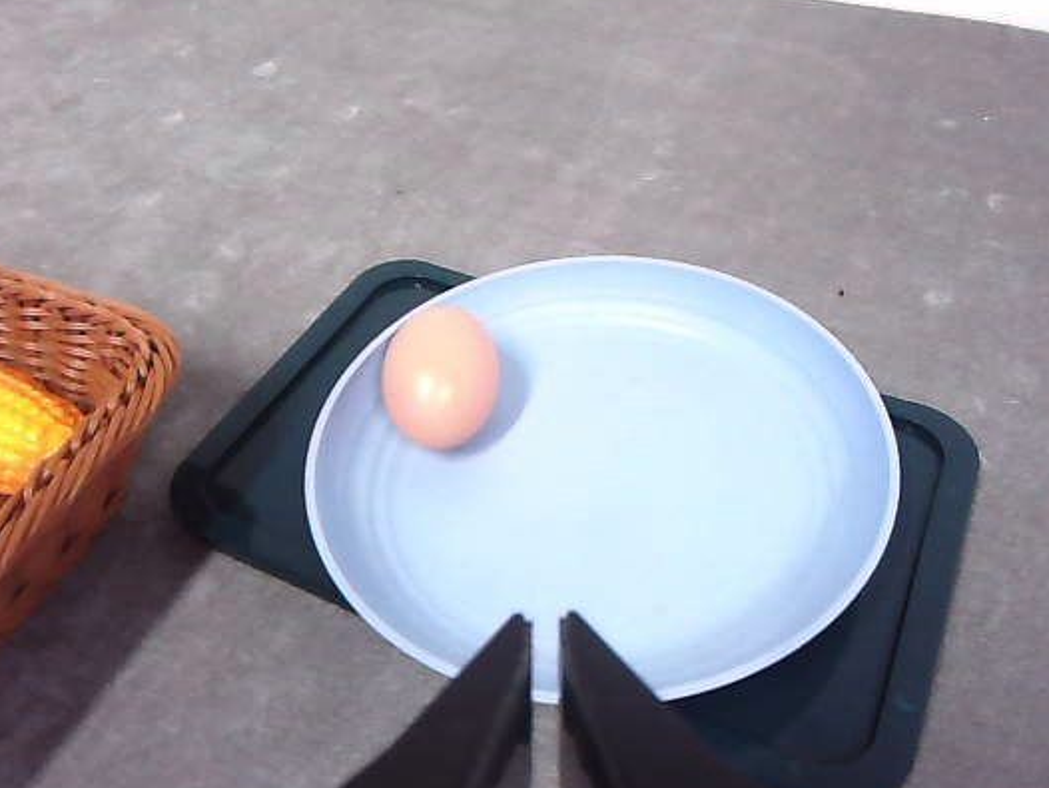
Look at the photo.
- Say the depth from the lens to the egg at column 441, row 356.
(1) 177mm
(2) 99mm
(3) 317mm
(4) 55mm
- 3
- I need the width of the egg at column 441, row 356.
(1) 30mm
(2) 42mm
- 2
